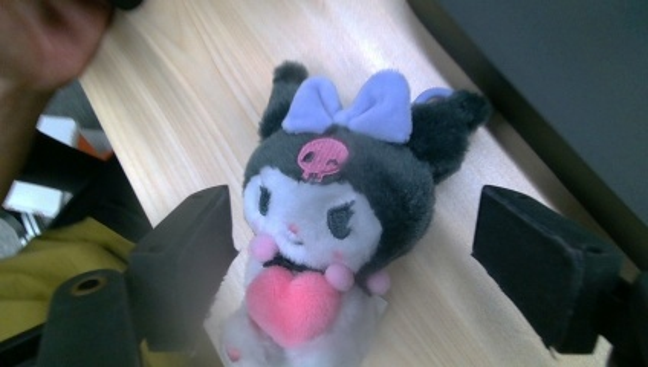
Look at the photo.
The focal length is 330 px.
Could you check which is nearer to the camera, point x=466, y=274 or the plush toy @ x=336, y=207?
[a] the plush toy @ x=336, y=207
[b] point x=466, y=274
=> [a] the plush toy @ x=336, y=207
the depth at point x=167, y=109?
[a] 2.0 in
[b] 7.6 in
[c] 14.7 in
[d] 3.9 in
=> [b] 7.6 in
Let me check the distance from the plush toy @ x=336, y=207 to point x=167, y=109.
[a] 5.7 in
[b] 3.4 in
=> [a] 5.7 in
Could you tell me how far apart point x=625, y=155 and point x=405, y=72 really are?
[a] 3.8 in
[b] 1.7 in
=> [a] 3.8 in
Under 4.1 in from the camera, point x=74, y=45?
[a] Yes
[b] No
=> [b] No
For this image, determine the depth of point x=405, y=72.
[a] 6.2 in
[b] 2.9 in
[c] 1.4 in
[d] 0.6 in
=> [a] 6.2 in
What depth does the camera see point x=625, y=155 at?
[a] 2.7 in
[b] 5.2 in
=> [b] 5.2 in
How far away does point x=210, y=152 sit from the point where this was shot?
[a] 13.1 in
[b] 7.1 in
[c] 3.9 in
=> [b] 7.1 in
